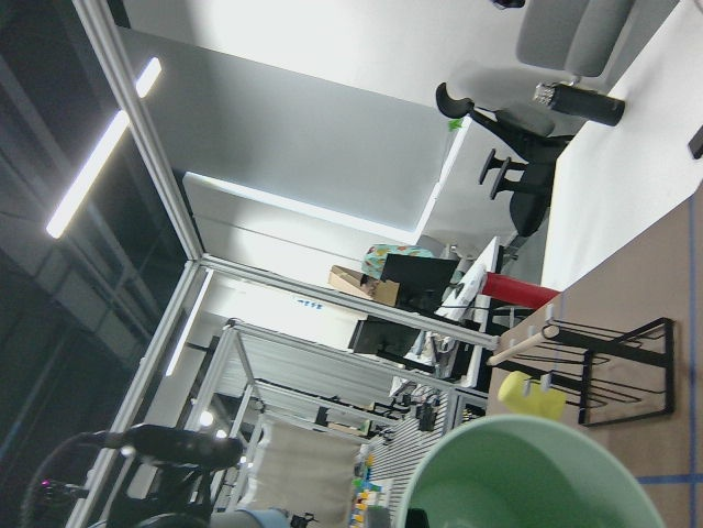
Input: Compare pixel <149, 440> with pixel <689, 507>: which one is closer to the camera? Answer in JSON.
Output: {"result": "pixel <149, 440>"}
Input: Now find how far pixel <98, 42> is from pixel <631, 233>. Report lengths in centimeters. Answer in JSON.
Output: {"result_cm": 108.1}
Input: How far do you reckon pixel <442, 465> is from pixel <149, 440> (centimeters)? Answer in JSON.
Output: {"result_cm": 24.6}
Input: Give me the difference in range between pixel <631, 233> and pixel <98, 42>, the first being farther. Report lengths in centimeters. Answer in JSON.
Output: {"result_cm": 33.9}
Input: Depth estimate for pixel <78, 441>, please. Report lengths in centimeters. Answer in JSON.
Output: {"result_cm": 35.6}
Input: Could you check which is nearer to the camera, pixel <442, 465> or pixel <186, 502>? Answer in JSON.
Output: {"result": "pixel <442, 465>"}
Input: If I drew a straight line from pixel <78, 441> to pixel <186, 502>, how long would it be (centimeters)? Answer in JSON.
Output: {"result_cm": 9.1}
